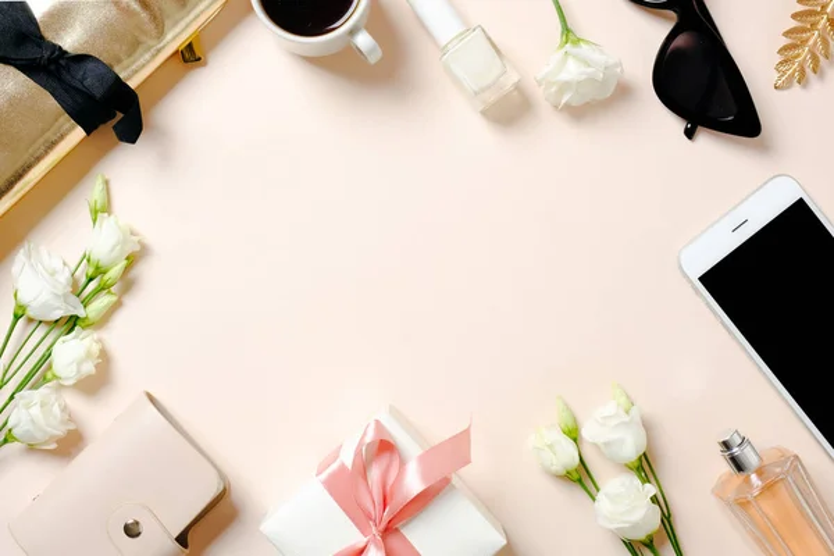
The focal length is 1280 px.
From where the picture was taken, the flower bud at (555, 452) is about sixty-five centimetres away.
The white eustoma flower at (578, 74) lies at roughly sixty-four centimetres from the camera.
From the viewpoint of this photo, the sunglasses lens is sixty-seven centimetres away.
